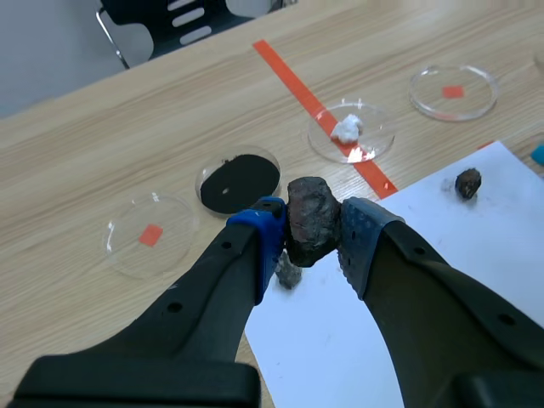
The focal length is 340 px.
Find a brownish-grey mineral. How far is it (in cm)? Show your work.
Pixel: (312, 234)
Edges: (313, 177), (313, 263)
Size in the image = 263 - 177 = 86 px
True size ~ 3.3 cm
Distance from the camera = focal length * true size / size in the image = 340 * 3.3 / 86 = 13.0 cm
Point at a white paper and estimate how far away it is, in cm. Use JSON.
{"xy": [316, 342], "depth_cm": 24.8}
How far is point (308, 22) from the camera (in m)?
0.490
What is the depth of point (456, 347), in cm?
7.6
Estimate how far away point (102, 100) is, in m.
0.456
